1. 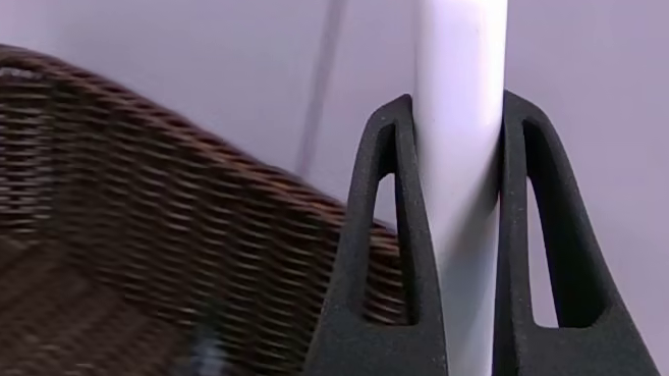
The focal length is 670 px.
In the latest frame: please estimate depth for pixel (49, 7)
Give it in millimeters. 362
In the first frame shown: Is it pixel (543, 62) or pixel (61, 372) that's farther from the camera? pixel (61, 372)
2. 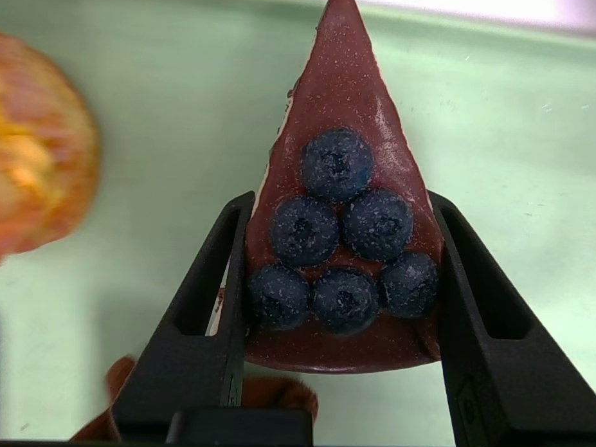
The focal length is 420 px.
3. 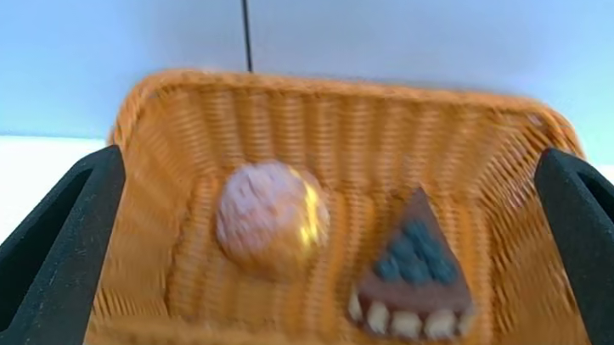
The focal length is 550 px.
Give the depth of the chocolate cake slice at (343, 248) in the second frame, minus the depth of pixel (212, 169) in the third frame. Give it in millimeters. -318
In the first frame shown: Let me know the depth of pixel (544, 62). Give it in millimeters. 233
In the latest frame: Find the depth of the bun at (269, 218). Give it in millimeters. 339
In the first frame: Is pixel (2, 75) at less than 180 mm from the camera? No.
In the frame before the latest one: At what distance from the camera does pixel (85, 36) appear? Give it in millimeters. 157
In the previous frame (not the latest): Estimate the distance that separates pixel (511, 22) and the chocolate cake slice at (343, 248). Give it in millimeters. 106
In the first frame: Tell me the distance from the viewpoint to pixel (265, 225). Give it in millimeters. 317
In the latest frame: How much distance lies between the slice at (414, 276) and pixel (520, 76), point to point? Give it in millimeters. 170
